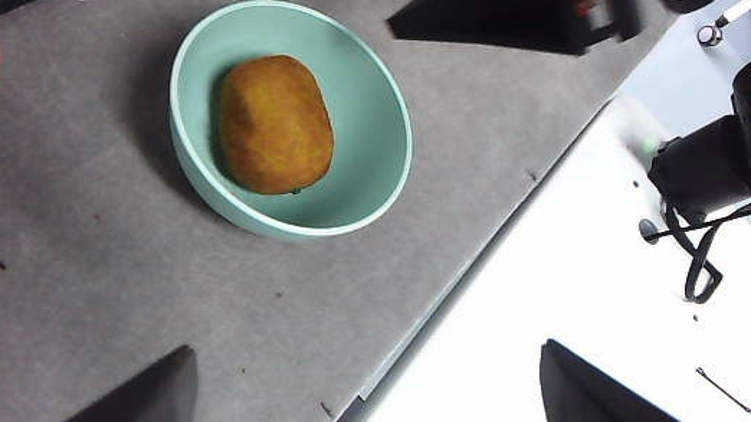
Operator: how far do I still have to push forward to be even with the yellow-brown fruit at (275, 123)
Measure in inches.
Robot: 8 in or so.
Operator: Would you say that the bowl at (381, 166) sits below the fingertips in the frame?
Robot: No.
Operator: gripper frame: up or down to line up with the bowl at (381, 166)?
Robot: You'd move down.
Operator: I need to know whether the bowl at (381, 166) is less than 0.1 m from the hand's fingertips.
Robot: No
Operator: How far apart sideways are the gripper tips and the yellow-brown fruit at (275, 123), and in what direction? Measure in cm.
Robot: Around 5 cm to the left.
